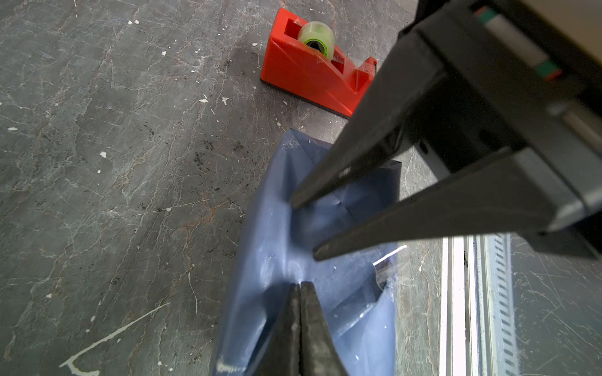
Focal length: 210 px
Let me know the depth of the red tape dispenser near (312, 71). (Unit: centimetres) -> 26.8 cm
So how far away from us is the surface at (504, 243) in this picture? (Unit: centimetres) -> 34.5 cm
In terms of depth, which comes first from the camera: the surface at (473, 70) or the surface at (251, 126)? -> the surface at (473, 70)
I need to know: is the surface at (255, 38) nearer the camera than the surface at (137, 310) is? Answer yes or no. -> no
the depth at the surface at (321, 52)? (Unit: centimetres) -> 25.9 cm
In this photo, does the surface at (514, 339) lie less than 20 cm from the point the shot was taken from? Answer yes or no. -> no
